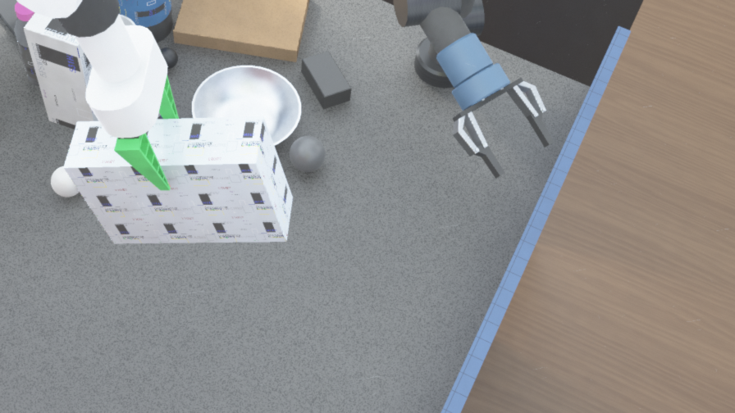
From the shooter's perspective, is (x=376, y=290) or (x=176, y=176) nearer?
(x=176, y=176)

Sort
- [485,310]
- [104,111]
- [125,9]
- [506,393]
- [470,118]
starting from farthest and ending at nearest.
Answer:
[506,393], [125,9], [485,310], [470,118], [104,111]

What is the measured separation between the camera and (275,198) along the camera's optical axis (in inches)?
42.52

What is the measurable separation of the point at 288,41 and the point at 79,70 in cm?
34.8

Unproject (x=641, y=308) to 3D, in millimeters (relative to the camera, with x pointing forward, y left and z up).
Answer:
(2443, -670, -250)

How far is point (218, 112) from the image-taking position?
1481 millimetres

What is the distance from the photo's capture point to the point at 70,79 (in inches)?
52.88

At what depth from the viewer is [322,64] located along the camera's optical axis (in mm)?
1517

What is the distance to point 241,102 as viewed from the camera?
4.910 feet

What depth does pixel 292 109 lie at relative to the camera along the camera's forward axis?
58.03 inches

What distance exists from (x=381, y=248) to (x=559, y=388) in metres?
1.075

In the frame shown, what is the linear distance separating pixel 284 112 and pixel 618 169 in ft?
4.688

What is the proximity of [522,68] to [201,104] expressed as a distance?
0.513 meters

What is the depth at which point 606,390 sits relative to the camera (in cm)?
231.5

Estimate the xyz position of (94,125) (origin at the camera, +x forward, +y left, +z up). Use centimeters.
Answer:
(106.4, 29.1, 8.6)

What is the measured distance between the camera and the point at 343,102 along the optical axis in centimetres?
151.9
